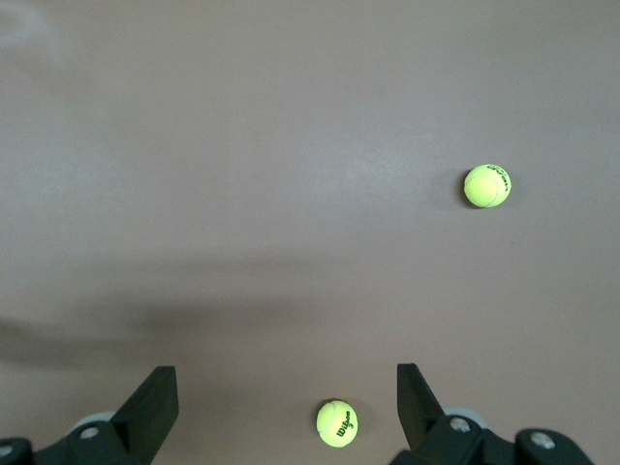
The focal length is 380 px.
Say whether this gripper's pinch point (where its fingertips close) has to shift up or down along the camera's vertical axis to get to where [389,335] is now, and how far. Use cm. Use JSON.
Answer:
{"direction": "down", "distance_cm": 11.4}

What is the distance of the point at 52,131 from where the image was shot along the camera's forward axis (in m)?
0.616

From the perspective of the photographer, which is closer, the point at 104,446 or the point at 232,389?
the point at 104,446

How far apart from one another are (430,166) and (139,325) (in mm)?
562

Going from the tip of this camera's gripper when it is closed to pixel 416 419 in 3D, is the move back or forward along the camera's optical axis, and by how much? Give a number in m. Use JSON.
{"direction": "back", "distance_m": 0.041}

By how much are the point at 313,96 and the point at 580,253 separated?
518 mm

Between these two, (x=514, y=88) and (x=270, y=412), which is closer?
(x=514, y=88)

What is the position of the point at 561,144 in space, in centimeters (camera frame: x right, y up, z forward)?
(41.0, 14.7, 61.0)

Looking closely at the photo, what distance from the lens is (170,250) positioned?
63.1 centimetres

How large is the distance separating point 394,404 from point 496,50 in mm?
615

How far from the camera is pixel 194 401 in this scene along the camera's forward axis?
2.147 feet

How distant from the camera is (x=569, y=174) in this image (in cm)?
61.4

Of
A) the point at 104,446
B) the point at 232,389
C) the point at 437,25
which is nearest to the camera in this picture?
the point at 104,446

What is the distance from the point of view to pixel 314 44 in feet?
1.972

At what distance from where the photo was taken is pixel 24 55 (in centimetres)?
60.6

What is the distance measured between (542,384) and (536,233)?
263 mm

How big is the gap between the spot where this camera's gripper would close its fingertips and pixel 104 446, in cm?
7.9

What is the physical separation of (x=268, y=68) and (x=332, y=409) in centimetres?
56.6

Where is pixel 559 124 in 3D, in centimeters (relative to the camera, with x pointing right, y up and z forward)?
(40.5, 17.9, 60.7)

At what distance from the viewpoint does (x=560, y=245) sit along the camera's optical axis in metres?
0.624

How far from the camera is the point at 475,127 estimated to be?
0.609 metres

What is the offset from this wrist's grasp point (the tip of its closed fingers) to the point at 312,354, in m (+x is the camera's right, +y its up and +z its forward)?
(0.011, -0.147, 0.481)

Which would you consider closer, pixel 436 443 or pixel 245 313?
pixel 436 443

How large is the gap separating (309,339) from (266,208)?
9.23 inches

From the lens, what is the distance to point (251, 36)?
1.971 feet

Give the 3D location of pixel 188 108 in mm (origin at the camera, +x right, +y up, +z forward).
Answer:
(-203, 205, 611)

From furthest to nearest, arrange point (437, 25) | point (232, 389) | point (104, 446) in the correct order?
1. point (232, 389)
2. point (437, 25)
3. point (104, 446)
